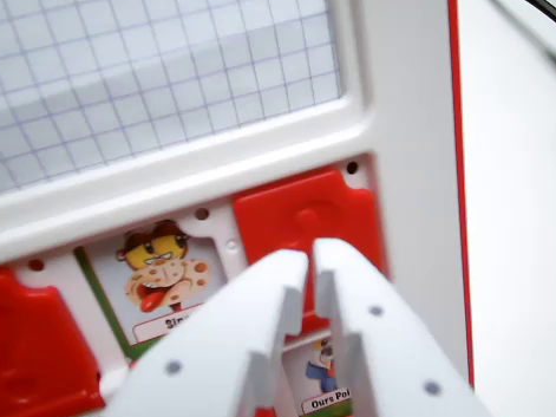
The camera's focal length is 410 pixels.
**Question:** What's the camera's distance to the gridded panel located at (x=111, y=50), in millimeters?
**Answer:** 66 millimeters

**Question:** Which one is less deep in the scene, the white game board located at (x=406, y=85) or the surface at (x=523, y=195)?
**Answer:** The white game board located at (x=406, y=85)

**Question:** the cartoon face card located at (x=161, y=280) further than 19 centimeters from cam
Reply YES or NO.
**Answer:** NO

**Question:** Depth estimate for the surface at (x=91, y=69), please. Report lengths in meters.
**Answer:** 0.066 meters

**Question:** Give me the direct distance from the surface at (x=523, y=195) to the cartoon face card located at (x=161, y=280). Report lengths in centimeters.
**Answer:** 17.1 centimeters

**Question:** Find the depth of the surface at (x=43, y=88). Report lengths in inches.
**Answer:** 2.6 inches

